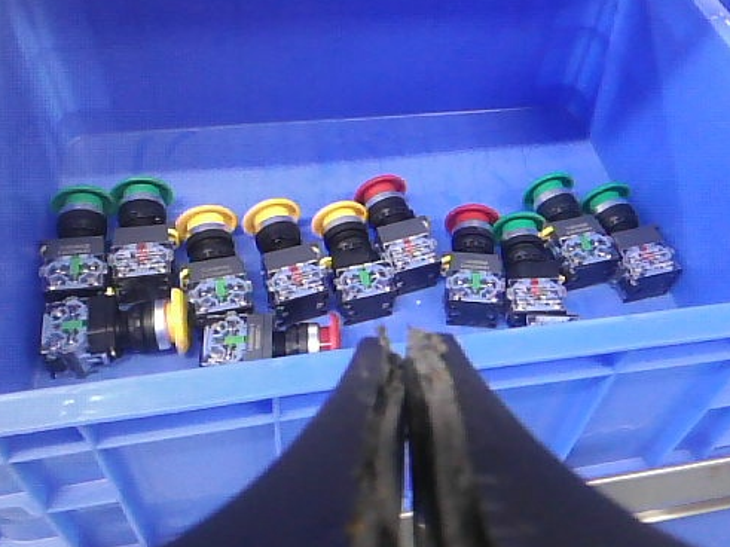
* **further back: the spot at <512, 518> or the spot at <309, 213>:** spot at <309, 213>
* **further back: the spot at <161, 91> or the spot at <12, 256>:** spot at <161, 91>
* **further back: the spot at <689, 140> or the spot at <619, 375>:** spot at <689, 140>
* **the spot at <681, 222> depth estimate (inches):** 18.2
* **Euclidean distance the spot at <681, 222> to the spot at <689, 140> (inches):** 2.1
* **the spot at <161, 91> → the spot at <309, 213> length (inches):** 5.5
